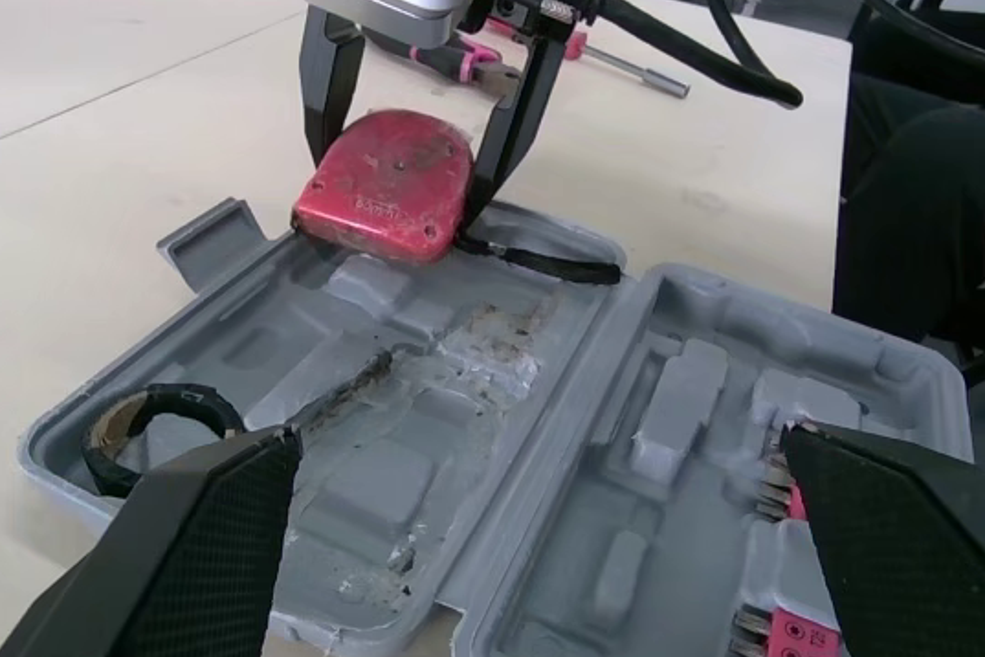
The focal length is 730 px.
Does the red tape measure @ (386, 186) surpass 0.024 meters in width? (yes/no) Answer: Yes
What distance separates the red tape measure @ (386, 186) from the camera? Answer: Depth: 264 millimeters.
